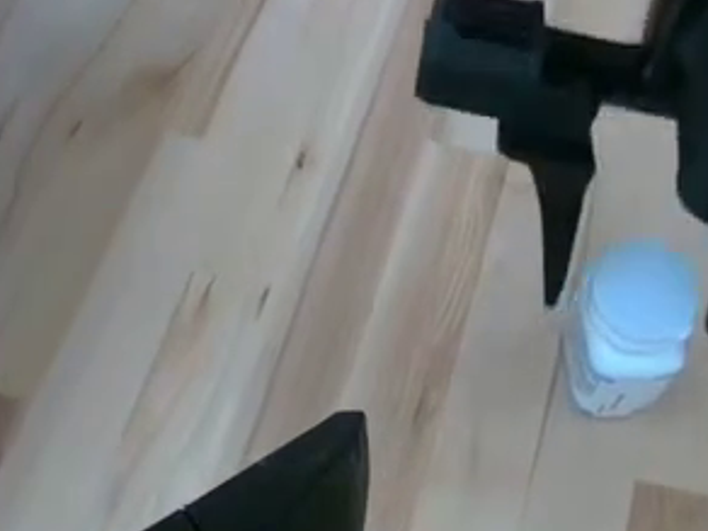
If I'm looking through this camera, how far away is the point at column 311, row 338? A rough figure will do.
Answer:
Estimated at 37 cm.
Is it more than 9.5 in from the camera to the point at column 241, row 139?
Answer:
Yes
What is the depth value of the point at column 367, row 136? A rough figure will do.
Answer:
42 cm, roughly.
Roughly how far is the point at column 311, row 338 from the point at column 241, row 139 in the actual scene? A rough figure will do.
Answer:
Roughly 12 cm in a straight line.
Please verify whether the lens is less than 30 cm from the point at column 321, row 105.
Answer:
No
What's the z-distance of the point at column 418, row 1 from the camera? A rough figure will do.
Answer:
The camera is 46 cm from the point at column 418, row 1.
